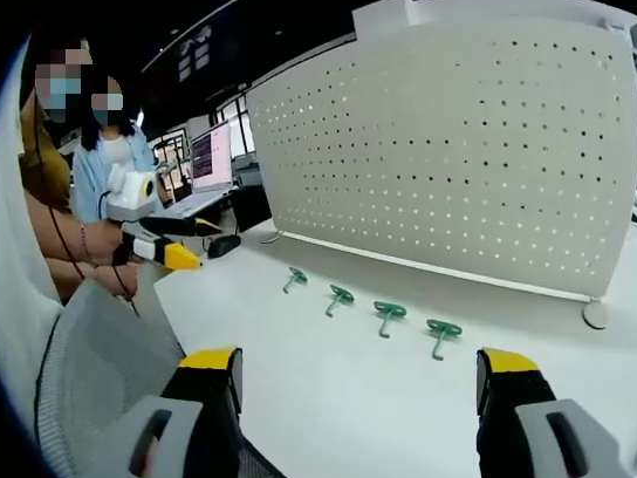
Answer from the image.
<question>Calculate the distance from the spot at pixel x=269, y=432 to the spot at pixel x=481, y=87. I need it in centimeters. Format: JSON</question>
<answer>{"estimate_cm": 44.4}</answer>
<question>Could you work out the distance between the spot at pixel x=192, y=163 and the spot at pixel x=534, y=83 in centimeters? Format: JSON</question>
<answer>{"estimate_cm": 114.6}</answer>
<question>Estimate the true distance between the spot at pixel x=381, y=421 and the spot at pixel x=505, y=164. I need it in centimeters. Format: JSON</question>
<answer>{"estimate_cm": 31.7}</answer>
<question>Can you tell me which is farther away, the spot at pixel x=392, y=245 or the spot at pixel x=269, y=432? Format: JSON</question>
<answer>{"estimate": "spot at pixel x=392, y=245"}</answer>
